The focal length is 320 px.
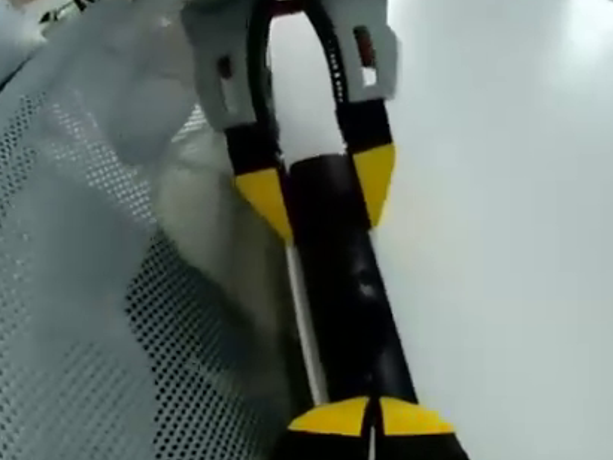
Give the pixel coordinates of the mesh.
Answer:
(55, 309)

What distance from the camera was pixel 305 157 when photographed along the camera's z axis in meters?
0.216

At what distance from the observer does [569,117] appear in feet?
0.654

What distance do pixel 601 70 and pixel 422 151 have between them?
13.15 inches

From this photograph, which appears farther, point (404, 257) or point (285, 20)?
point (285, 20)

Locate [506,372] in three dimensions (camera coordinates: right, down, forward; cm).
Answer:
(9.7, 7.2, 12.3)

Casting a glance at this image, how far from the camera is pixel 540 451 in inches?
3.78

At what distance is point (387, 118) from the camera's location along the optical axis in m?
0.128

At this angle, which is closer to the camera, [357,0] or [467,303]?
[357,0]

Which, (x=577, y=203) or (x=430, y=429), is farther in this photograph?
(x=577, y=203)

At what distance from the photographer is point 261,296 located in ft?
0.549

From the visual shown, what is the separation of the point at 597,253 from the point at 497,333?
97mm

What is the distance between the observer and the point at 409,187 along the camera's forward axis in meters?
0.189

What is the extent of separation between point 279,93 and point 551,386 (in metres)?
0.290

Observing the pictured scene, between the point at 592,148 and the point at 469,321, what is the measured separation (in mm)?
200

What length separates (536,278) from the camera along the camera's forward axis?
143 mm

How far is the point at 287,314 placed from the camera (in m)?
0.160

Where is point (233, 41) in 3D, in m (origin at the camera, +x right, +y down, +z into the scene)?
(-0.033, -0.077, 0.112)

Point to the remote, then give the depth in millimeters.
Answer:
(345,294), 138 millimeters
